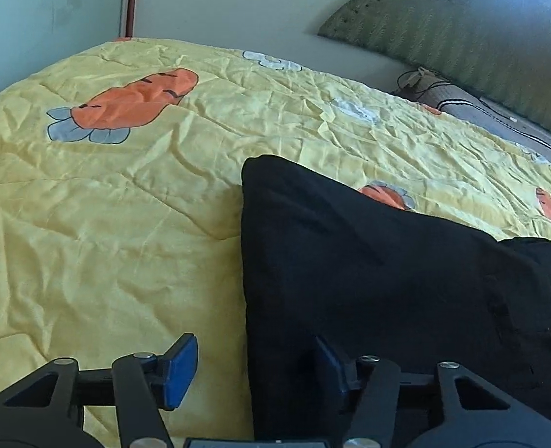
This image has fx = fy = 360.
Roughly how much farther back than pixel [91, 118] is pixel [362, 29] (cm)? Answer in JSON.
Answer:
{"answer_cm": 87.5}
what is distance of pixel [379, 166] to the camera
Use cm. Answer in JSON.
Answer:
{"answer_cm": 36.9}
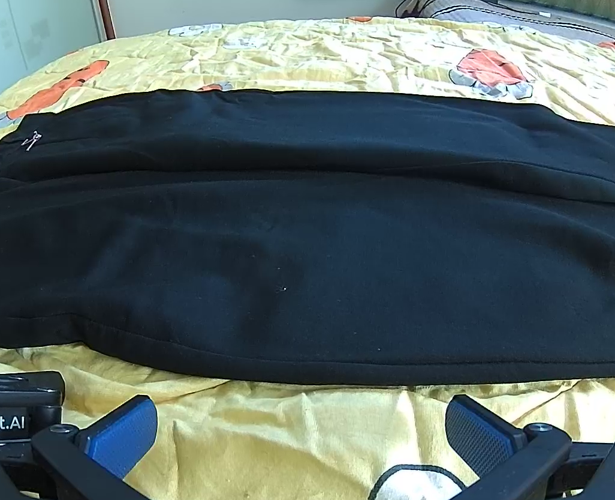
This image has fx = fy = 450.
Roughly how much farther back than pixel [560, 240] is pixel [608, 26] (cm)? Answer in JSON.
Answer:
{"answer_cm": 95.2}
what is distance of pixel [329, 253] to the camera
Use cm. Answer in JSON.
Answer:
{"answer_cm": 23.7}
